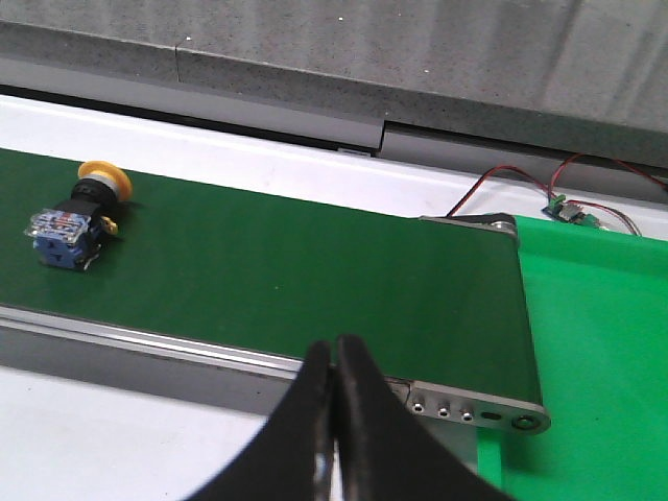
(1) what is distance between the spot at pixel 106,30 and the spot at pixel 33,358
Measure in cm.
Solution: 35.7
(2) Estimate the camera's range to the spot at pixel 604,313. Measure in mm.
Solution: 438
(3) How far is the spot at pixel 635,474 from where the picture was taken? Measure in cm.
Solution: 33.5
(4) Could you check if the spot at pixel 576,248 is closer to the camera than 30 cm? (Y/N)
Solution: N.
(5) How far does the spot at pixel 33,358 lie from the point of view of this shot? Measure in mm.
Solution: 343
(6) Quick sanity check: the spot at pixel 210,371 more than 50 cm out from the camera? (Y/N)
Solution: N.
